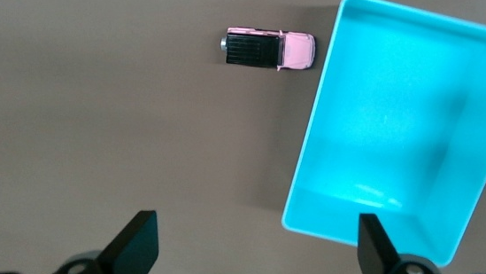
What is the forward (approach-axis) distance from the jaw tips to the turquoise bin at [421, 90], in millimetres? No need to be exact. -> 347 millimeters
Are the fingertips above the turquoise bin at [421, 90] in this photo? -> no
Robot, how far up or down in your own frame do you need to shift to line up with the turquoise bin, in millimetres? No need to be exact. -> up 28 millimeters
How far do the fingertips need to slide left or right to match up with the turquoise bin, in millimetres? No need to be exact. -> right 219 millimeters
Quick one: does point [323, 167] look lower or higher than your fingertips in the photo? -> higher
